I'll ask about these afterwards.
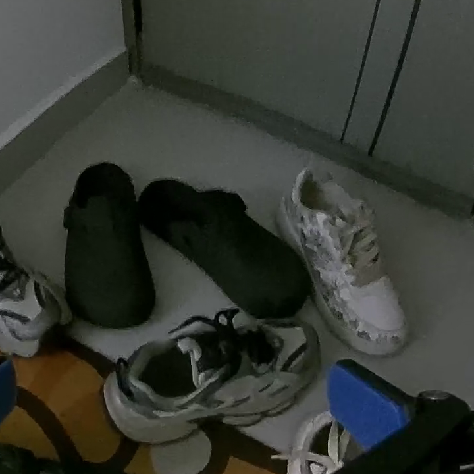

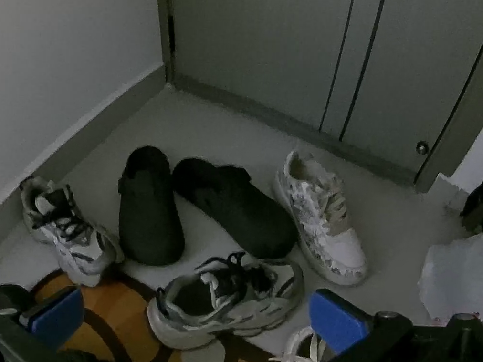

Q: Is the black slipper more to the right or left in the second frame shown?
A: left
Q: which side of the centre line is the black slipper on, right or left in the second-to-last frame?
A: left
